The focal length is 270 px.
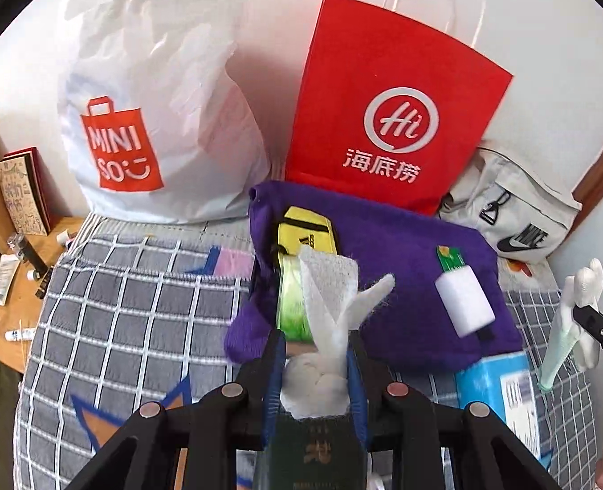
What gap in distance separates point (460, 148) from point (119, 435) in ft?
1.248

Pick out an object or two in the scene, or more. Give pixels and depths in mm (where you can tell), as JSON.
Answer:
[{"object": "cluttered wooden bedside table", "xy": [19, 271]}, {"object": "grey checked quilt", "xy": [130, 315], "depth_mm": 231}, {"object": "red paper shopping bag", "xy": [388, 110], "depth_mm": 257}]

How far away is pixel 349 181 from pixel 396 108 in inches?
4.47

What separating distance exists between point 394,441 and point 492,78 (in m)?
0.337

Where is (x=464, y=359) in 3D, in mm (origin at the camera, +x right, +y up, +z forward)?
(172, -118, 232)

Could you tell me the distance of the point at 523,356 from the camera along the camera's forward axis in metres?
0.217

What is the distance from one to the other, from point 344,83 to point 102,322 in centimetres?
34.2

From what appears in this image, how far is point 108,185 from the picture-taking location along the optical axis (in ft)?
0.751

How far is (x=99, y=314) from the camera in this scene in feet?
0.723

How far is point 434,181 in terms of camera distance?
12.86 inches

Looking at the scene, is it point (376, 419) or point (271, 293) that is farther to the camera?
point (271, 293)

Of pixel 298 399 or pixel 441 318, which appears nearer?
pixel 298 399

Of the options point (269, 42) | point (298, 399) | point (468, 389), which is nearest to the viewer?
point (298, 399)

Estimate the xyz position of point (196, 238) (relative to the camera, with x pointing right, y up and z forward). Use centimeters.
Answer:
(-12.1, 0.9, 30.1)

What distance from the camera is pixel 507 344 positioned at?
25.4 cm

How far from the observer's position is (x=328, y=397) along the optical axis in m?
0.092

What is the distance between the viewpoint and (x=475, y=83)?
21.5 cm

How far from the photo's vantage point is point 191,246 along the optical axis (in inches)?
11.54
